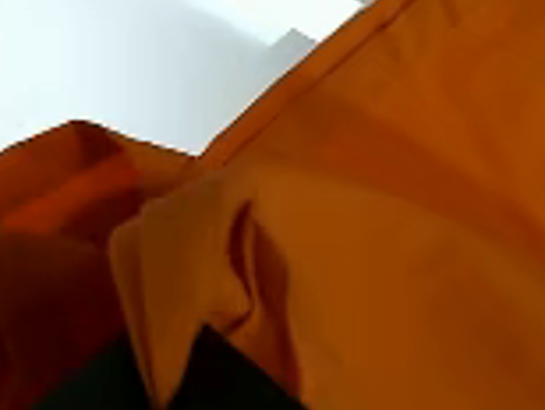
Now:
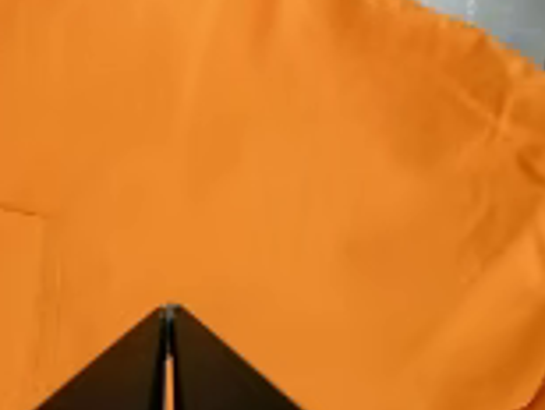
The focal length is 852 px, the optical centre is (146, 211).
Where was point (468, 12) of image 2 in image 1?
out of view
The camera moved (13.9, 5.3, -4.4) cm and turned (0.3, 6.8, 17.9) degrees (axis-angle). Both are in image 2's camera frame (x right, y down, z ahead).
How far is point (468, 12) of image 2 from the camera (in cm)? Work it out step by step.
Same point in image 1: out of view, so can't triangulate
Depth: about 45.0 cm
